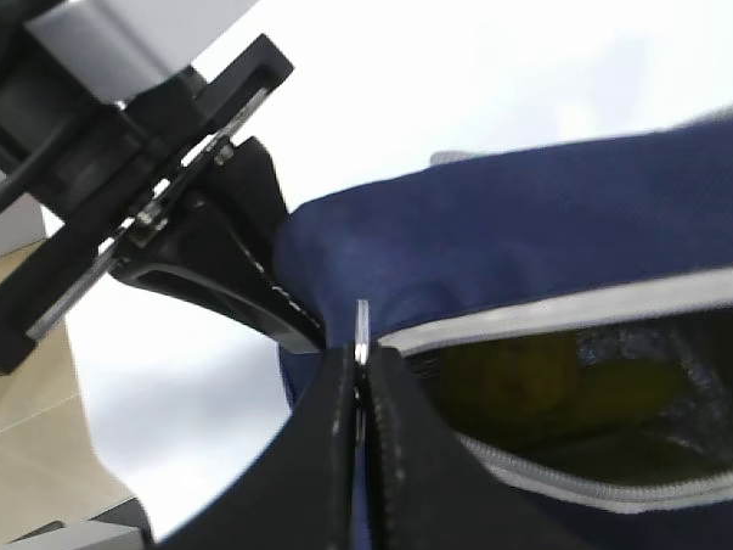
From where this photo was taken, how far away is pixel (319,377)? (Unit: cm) 10.2
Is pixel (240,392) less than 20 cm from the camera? No.
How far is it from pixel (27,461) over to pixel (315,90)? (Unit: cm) 114.4
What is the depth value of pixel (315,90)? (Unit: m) 0.495
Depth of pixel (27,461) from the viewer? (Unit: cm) 125.7
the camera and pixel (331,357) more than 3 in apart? Yes.
